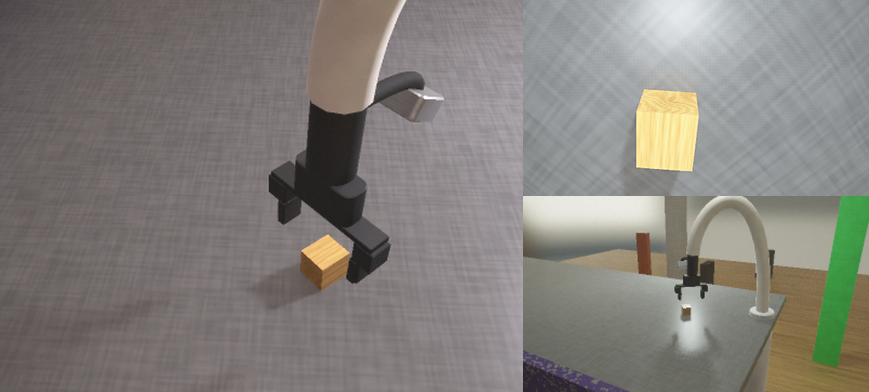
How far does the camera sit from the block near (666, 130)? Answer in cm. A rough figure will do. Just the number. 14
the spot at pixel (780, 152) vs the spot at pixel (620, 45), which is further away spot at pixel (780, 152)
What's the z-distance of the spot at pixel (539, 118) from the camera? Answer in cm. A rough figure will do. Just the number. 17
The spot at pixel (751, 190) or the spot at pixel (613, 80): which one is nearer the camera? spot at pixel (613, 80)
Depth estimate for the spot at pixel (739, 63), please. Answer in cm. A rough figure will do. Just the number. 16
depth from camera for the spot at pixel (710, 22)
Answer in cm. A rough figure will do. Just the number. 15
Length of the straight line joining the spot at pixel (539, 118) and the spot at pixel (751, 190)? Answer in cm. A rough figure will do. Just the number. 16
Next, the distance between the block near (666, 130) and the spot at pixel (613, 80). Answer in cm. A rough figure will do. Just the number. 5
